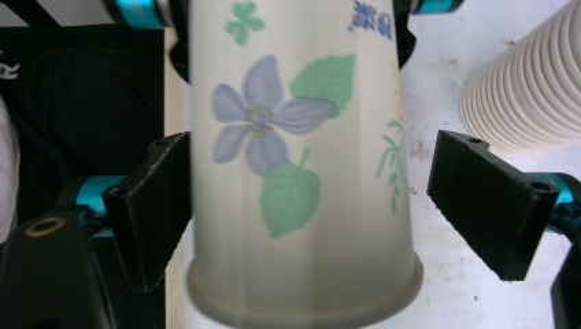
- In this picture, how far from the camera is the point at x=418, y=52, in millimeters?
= 226
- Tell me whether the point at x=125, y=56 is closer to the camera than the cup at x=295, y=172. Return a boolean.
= false
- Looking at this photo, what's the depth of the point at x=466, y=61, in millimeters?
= 225
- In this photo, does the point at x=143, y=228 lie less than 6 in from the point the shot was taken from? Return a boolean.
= true
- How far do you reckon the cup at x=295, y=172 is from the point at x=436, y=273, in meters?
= 0.184
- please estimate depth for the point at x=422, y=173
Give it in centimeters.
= 21.1
